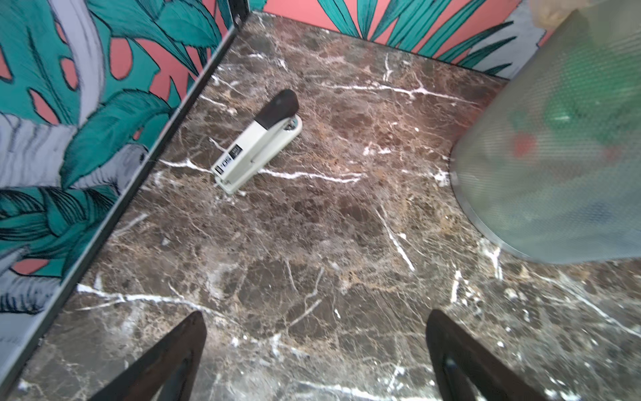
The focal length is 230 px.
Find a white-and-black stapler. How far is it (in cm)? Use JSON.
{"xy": [256, 142], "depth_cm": 28.7}
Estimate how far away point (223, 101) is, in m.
0.362
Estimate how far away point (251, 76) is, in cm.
38.7
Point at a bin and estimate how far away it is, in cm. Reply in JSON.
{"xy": [554, 156], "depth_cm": 21.4}
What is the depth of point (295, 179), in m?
0.320
